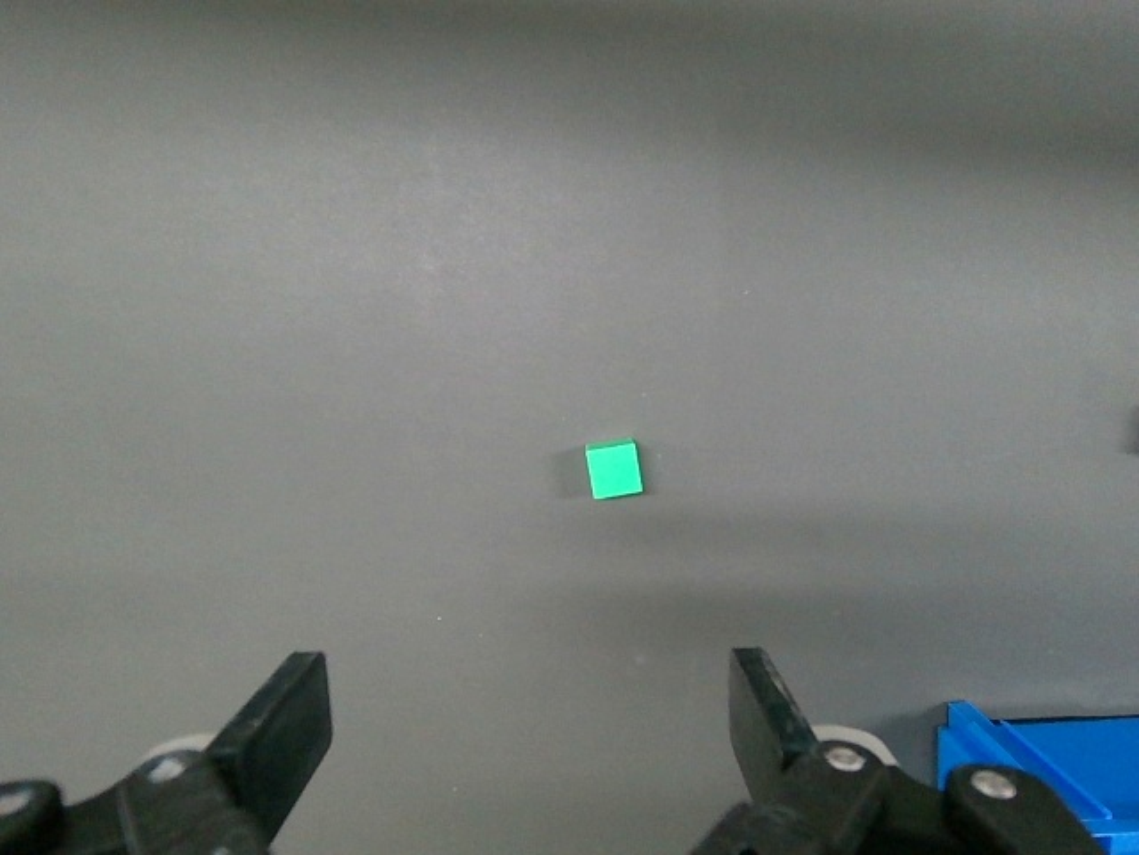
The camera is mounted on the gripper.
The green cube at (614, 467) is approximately 3 centimeters in width.
